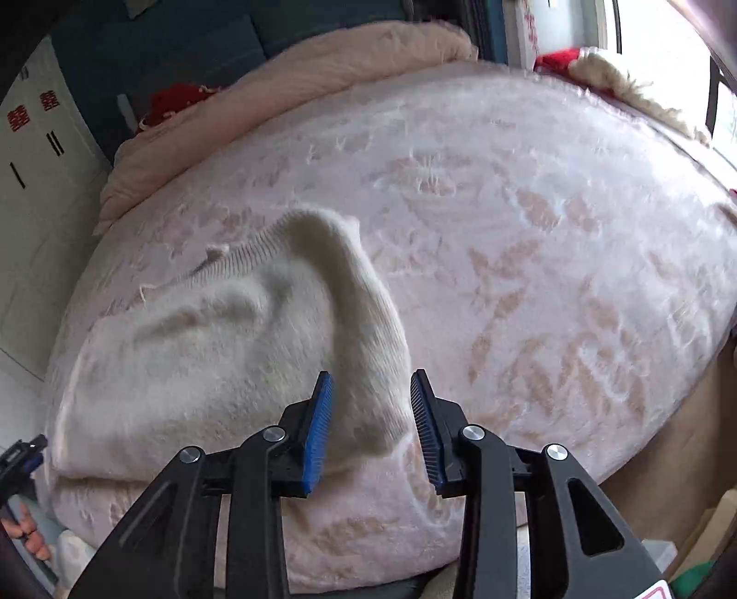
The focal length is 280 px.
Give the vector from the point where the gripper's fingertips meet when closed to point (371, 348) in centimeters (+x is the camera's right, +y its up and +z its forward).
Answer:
(0.0, 1.3, 3.7)

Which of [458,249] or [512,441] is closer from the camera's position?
[512,441]

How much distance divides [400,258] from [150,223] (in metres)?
0.66

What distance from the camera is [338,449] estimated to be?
0.479ft

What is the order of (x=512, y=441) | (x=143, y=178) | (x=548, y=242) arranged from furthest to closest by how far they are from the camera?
1. (x=143, y=178)
2. (x=548, y=242)
3. (x=512, y=441)

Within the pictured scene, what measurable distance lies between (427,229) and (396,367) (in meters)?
0.15

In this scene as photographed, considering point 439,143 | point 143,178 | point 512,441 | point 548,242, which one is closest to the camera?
point 512,441

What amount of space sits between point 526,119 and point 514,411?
54.0 cm

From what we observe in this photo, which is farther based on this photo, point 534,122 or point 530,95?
point 530,95

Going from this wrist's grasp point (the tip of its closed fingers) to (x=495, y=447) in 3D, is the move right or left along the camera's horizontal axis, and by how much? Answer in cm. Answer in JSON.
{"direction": "right", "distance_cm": 3.5}

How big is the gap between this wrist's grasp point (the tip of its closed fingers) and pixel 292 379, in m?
0.07

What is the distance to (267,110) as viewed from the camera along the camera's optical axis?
28.94 inches

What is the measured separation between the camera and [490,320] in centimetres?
19.3

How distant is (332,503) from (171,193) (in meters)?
0.85

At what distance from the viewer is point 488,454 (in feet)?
0.22

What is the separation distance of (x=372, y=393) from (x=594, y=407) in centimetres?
15.6

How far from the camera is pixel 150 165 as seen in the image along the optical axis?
0.68m

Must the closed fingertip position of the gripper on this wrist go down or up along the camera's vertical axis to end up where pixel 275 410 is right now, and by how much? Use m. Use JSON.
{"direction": "down", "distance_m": 0.028}

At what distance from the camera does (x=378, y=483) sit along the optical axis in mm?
142

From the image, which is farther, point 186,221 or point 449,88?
point 449,88

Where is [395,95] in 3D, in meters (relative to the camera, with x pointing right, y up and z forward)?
(0.072, 0.581, 0.613)

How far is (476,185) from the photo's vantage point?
28.6 centimetres

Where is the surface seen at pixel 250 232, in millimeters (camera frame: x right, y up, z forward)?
(-152, 97, 332)

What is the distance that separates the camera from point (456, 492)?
64mm

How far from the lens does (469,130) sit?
1.272ft

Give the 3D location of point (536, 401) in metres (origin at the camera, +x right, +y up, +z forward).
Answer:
(0.109, -0.060, 0.155)

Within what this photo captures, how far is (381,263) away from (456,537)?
213mm
